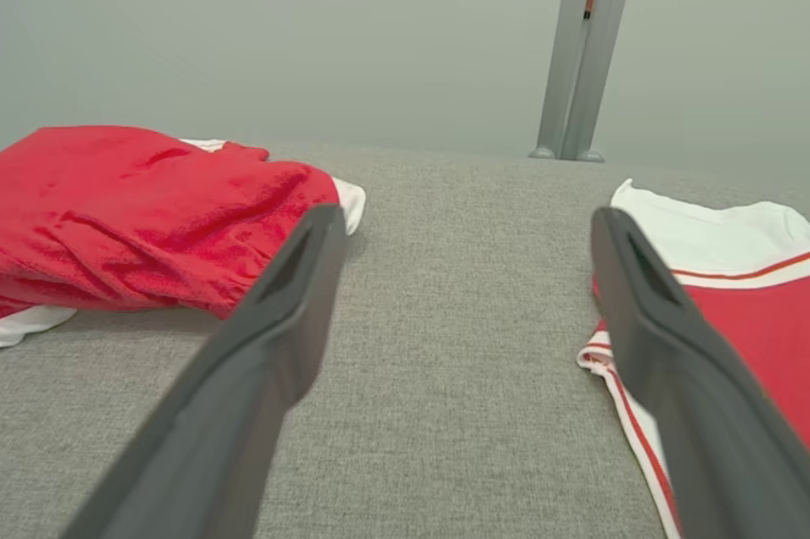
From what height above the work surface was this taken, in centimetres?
approx. 21.6 cm
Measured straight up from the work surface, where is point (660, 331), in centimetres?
approx. 15.8 cm
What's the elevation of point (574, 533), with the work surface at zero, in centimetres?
approx. 0.0 cm
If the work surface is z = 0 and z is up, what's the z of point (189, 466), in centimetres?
approx. 15.6 cm
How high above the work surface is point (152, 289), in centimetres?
approx. 2.8 cm
